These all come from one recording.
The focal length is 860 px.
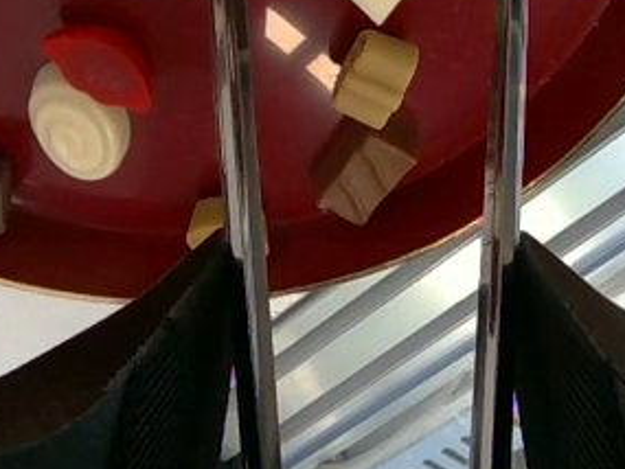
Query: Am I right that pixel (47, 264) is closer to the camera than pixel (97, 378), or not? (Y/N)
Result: N
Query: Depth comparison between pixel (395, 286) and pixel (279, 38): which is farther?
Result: Pixel (395, 286)
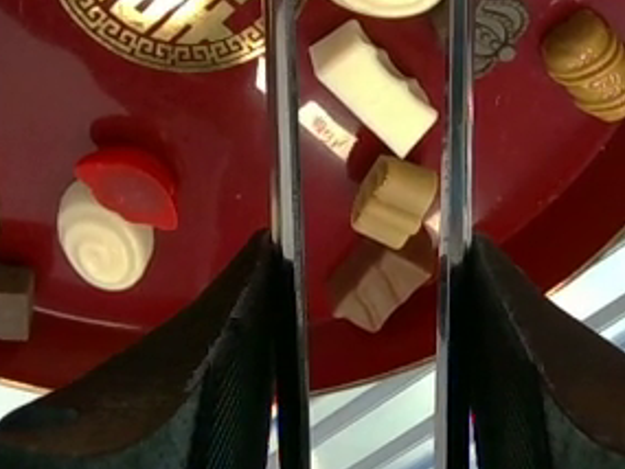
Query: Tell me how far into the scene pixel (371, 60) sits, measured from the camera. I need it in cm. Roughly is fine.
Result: 22 centimetres
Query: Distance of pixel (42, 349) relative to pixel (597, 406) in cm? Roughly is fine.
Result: 25 centimetres
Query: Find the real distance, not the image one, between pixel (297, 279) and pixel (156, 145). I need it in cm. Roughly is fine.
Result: 15 centimetres
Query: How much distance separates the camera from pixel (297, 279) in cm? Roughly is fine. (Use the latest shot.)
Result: 12 centimetres
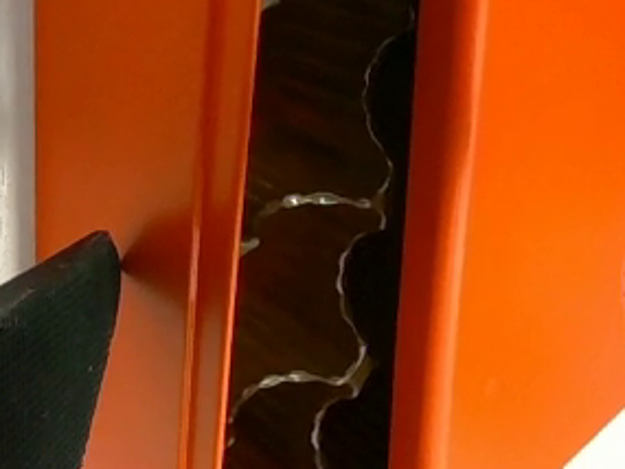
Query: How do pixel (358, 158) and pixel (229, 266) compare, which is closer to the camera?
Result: Pixel (229, 266)
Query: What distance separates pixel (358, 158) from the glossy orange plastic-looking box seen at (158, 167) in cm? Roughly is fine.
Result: 5 centimetres
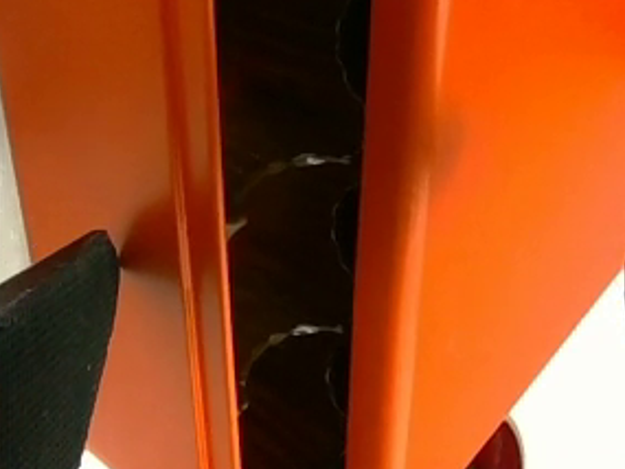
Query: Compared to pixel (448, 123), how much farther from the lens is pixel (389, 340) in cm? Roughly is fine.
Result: 2 centimetres
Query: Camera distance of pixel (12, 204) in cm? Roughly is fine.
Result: 18 centimetres
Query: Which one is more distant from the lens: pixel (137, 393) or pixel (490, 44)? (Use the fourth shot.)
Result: Pixel (137, 393)
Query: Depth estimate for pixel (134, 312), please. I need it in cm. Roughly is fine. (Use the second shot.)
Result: 30 centimetres
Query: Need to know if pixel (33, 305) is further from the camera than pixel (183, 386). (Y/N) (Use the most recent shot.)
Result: N
